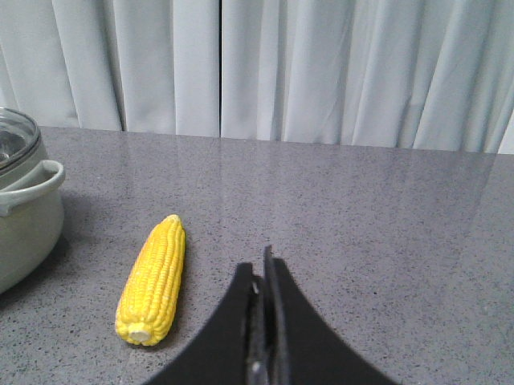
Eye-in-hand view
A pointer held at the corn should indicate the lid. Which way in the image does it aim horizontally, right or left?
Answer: Left.
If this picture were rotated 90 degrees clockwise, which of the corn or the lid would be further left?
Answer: The corn.
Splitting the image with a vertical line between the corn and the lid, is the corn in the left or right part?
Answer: Right.
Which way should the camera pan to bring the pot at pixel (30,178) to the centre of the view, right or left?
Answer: Left.
